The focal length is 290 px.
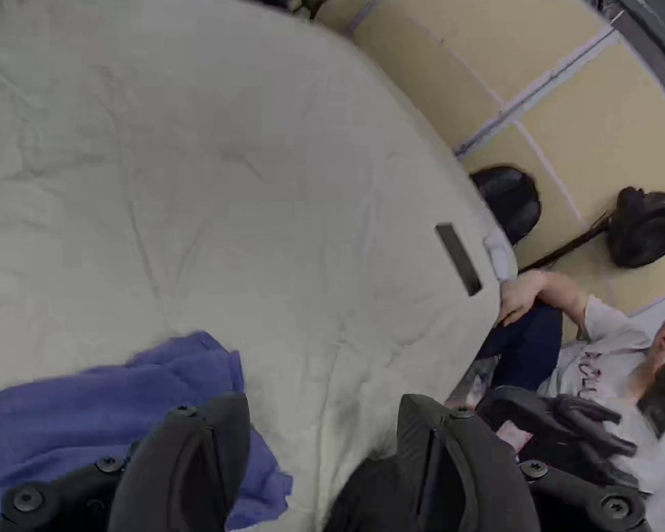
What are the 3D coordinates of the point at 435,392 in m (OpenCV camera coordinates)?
(0.147, 0.180, 0.376)

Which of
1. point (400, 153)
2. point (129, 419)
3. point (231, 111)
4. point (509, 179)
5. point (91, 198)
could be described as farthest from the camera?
point (509, 179)

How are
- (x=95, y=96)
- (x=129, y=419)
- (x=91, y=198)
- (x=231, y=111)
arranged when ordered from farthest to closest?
(x=231, y=111)
(x=95, y=96)
(x=91, y=198)
(x=129, y=419)

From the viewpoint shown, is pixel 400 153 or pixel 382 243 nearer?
pixel 382 243

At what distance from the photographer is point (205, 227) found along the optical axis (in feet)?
0.925

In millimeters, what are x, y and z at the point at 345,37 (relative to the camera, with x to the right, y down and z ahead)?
(79, -1340, 1362)

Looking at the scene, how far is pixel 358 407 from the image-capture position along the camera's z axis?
11.50 inches

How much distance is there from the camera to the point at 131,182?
0.250 metres

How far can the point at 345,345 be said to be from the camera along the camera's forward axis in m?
0.320

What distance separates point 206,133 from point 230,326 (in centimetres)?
25.5

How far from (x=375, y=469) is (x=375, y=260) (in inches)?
10.76

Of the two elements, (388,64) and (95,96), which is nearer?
(95,96)

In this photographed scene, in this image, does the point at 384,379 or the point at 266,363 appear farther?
the point at 384,379

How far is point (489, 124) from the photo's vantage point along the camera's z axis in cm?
103.6

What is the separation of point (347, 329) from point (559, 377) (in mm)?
772

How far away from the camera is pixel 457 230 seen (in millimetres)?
640

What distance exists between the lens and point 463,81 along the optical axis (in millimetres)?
1048

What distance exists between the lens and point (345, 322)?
0.334 m

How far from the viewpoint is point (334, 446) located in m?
0.256

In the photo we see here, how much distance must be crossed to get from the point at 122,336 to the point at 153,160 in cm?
19.6

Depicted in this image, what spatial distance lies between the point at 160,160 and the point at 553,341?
1.021m

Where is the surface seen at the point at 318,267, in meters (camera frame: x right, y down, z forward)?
(-0.017, 0.002, 0.347)

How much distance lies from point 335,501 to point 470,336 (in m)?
0.380
